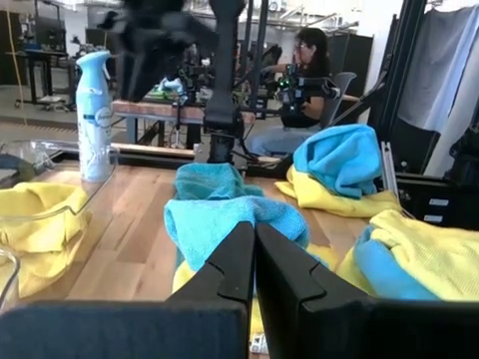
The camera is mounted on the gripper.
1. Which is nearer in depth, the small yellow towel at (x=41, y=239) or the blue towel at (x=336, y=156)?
the small yellow towel
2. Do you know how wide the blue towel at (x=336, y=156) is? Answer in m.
0.163 meters
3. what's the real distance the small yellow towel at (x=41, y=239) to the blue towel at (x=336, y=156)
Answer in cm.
50.0 centimeters
